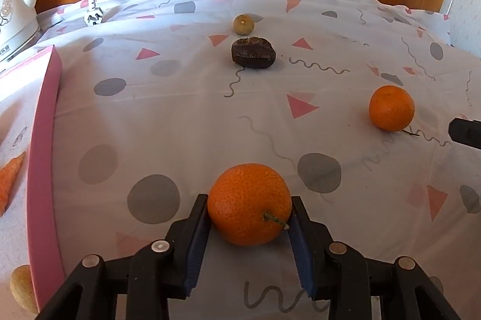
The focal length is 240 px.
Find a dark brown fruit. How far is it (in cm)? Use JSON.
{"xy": [253, 52], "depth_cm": 20.9}
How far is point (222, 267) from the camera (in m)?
0.101
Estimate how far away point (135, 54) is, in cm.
22.3
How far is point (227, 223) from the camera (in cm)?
9.4
